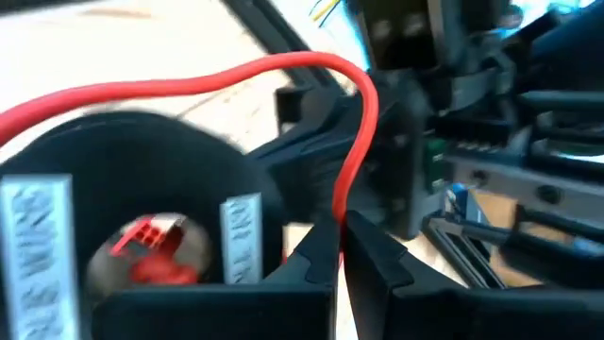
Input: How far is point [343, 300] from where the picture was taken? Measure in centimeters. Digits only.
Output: 35.4
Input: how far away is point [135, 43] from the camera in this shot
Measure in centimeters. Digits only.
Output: 31.9
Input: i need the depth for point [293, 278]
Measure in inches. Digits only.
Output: 2.4
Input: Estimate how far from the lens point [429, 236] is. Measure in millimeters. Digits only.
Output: 519
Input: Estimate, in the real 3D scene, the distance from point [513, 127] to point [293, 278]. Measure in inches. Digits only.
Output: 3.8
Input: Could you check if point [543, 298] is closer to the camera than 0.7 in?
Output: Nope
